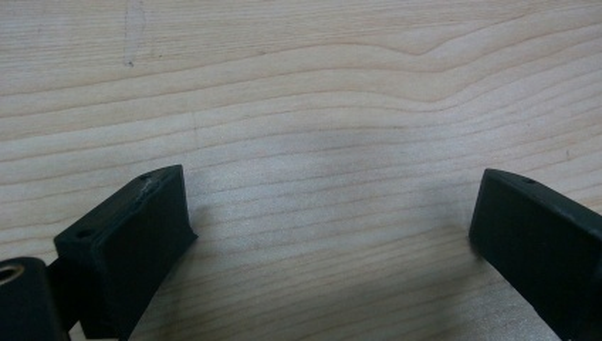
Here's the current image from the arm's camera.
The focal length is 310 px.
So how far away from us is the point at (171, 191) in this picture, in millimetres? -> Approximately 78 millimetres.
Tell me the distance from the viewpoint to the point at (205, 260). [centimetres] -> The camera is 9.5 centimetres from the point at (205, 260).
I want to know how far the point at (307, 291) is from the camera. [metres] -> Approximately 0.091 metres.
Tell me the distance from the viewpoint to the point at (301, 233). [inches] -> Its depth is about 3.9 inches.
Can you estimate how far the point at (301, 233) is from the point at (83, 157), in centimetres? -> My estimate is 8.3 centimetres.
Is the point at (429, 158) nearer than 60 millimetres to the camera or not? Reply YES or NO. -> NO
